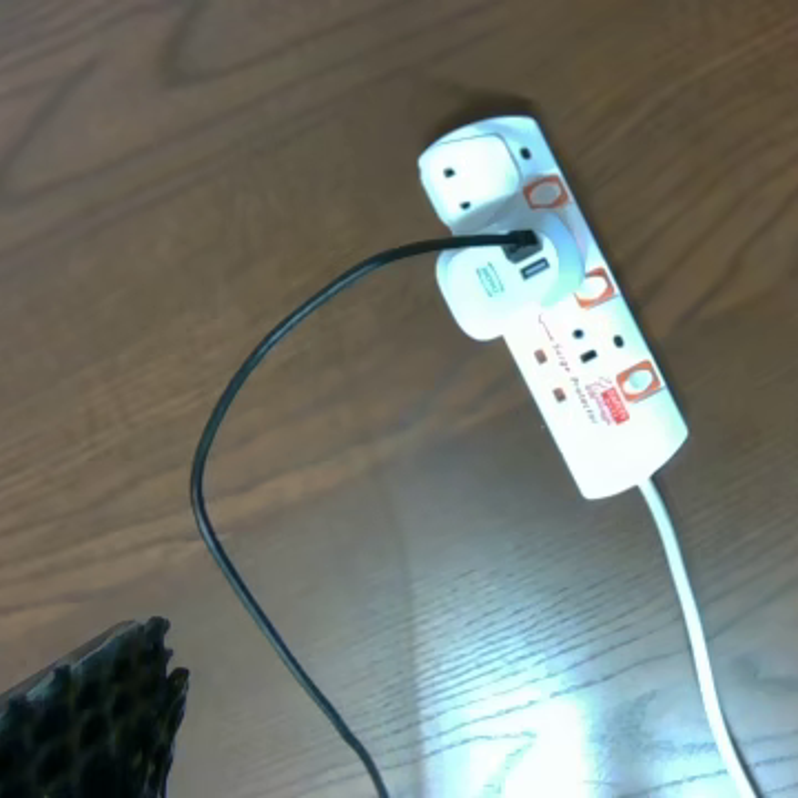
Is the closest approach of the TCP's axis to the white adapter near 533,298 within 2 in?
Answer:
Yes
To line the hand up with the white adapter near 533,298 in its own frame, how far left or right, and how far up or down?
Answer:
Right by 1.4 cm, then down by 2.9 cm
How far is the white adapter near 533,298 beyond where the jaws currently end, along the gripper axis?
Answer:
Roughly 25.9 cm
